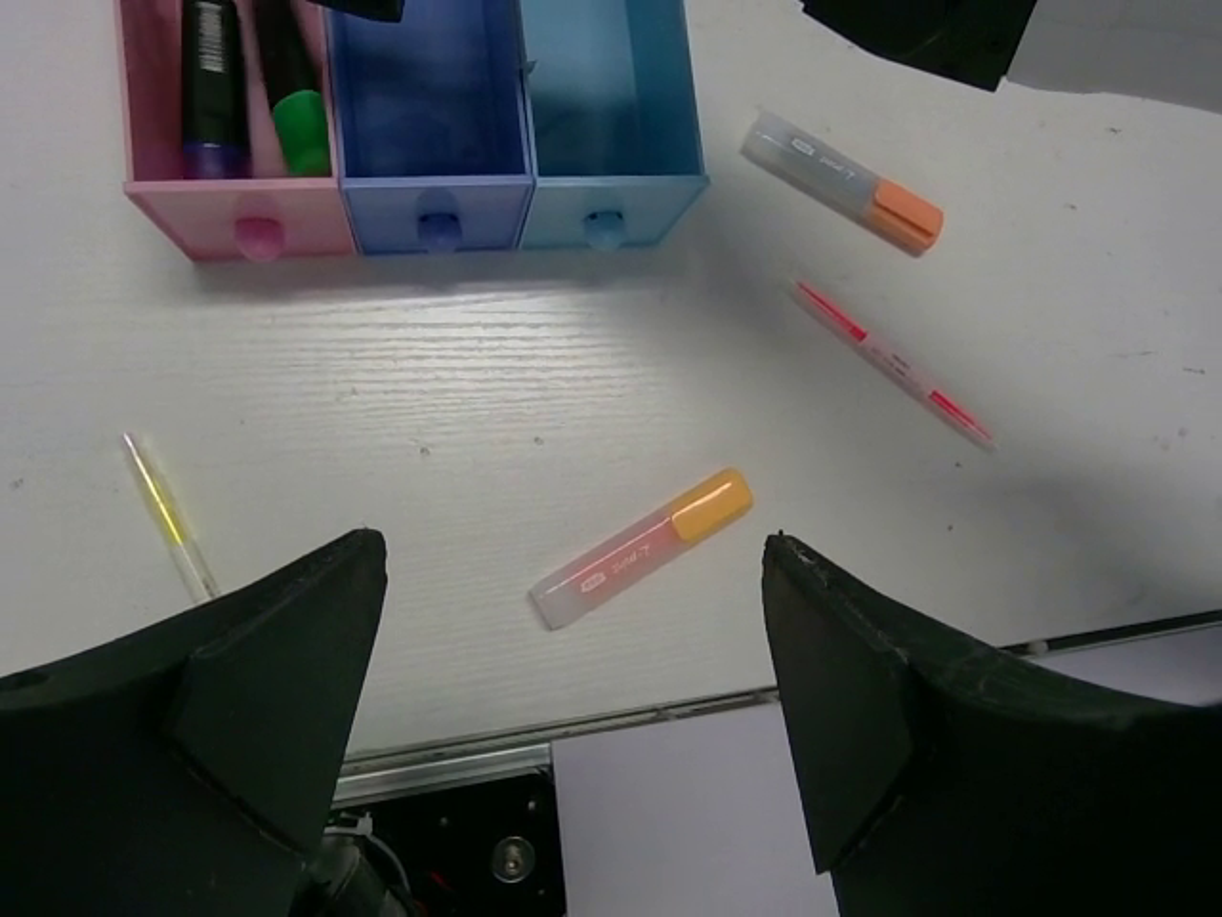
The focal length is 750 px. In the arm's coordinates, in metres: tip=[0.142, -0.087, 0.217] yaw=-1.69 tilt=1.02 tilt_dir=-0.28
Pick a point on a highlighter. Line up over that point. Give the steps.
Highlighter: pixel (646, 545)
Spot straight below the gripper: (477, 550)
Gap right in the image ≈ 0.079 m
Gap up in the image ≈ 0.002 m
Image right, in the arm's axes = (cos(yaw), sin(yaw)) = (cos(-1.69), sin(-1.69)) = (-0.119, -0.993)
Image up, in the arm's axes = (-sin(yaw), cos(yaw)) = (0.993, -0.119)
Move = gap right × image right + gap up × image up = 0.079 × (-0.119, -0.993) + 0.002 × (0.993, -0.119) = (-0.007, -0.079) m
Target = tip + move = (0.142, -0.087) + (-0.007, -0.079) = (0.135, -0.166) m
Length of the move = √((-0.007)² + (-0.079)²) = 0.079 m
Already lined up (within 0.02 m)? 0.079 ≥ 0.02, so no
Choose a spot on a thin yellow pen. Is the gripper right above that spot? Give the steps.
Thin yellow pen: pixel (184, 553)
Spot straight below the gripper: (477, 550)
Gap right in the image ≈ -0.127 m
Gap up in the image ≈ -0.001 m
Image right, in the arm's axes = (cos(yaw), sin(yaw)) = (cos(-1.69), sin(-1.69)) = (-0.119, -0.993)
Image up, in the arm's axes = (-sin(yaw), cos(yaw)) = (0.993, -0.119)
Move = gap right × image right + gap up × image up = -0.127 × (-0.119, -0.993) + (-0.001) × (0.993, -0.119) = (0.014, 0.126) m
Target = tip + move = (0.142, -0.087) + (0.014, 0.126) = (0.156, 0.039) m
Length of the move = √(0.014² + 0.126²) = 0.127 m
Lined up (within 0.02 m)? 0.127 ≥ 0.02, so no
